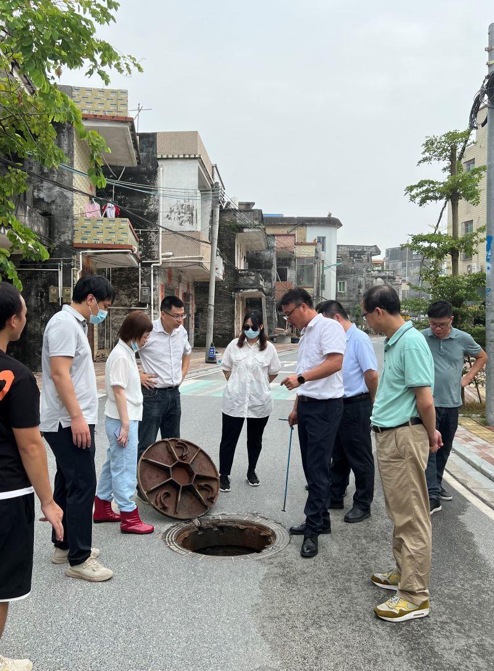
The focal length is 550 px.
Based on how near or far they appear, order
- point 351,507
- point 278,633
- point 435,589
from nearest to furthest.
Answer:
point 278,633, point 435,589, point 351,507

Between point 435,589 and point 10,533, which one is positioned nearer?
point 10,533

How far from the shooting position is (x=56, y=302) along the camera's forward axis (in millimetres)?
17375

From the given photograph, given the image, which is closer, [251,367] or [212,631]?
[212,631]

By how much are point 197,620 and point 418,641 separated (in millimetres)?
1196

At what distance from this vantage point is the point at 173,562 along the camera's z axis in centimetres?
385

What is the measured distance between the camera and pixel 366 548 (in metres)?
4.16

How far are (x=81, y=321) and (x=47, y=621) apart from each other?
177cm

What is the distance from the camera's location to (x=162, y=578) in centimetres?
358

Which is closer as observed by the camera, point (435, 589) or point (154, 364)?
point (435, 589)

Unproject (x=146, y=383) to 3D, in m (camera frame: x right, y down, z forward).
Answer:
(-0.92, 0.43, 4.99)

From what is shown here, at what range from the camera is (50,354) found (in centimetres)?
341

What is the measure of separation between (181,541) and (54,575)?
3.51ft

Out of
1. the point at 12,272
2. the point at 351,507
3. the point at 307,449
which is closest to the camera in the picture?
the point at 307,449

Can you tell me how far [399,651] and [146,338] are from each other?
286 cm

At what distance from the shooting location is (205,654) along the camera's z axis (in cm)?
272

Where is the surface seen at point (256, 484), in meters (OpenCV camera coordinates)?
(0.10, 1.56, 5.73)

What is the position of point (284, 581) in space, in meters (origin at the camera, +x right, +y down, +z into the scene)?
(0.25, 1.61, 3.59)

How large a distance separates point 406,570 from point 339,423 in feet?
4.54

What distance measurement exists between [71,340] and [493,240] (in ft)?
24.3

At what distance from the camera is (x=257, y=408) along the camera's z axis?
546 cm

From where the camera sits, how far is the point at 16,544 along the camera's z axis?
2.31m

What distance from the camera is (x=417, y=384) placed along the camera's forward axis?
3.20 meters
